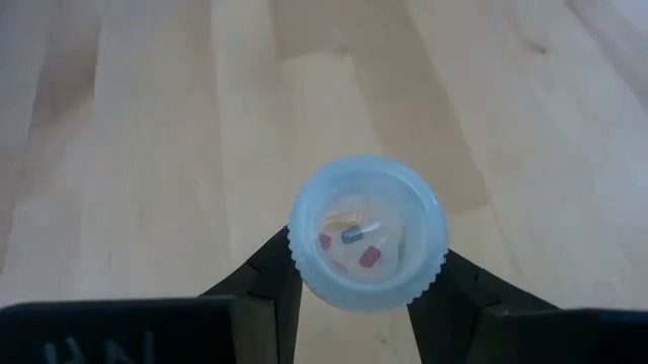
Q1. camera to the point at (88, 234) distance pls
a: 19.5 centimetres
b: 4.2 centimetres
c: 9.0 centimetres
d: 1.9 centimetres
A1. a

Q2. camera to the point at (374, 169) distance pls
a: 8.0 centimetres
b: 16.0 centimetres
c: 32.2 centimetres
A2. a

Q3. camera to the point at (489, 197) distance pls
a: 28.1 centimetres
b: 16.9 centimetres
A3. b

